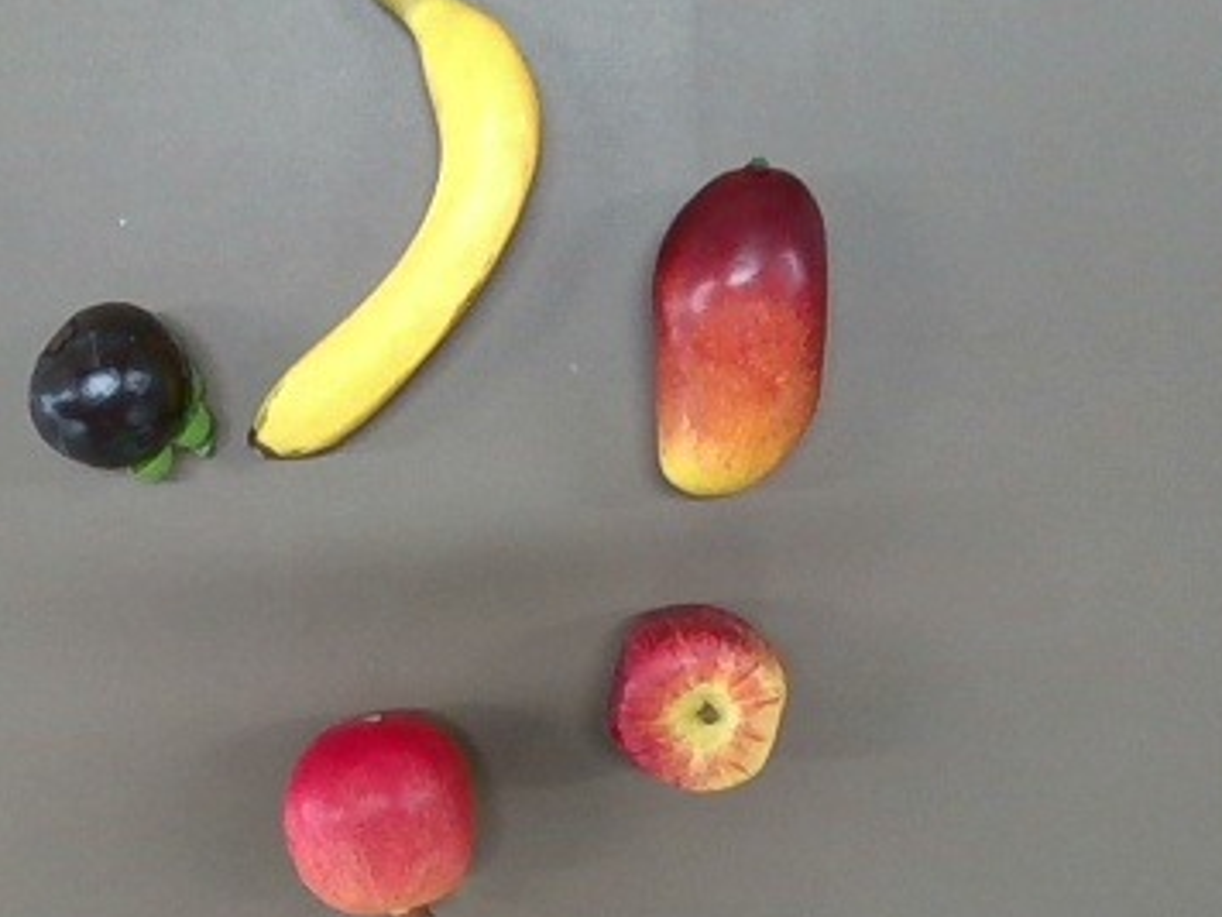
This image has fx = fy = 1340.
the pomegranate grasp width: 0.072 m
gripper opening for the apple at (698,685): 0.062 m
